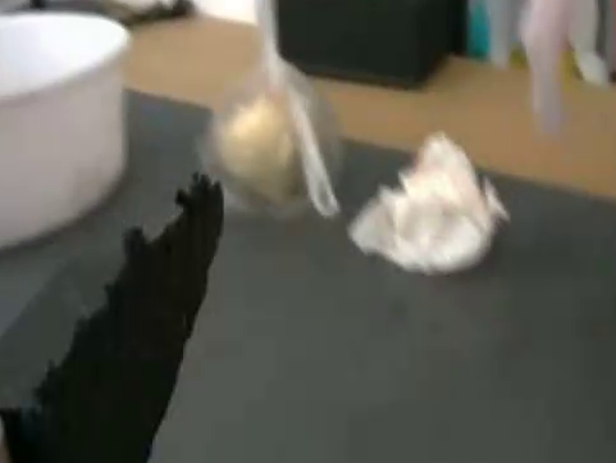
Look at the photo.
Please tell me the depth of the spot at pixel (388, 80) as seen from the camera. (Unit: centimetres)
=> 75.7 centimetres
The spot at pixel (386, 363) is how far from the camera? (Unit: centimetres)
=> 38.4 centimetres
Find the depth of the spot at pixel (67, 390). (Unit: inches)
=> 3.3 inches
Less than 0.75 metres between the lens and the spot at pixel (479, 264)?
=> yes
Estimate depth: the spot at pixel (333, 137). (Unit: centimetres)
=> 51.6 centimetres
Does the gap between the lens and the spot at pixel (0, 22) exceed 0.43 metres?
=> yes
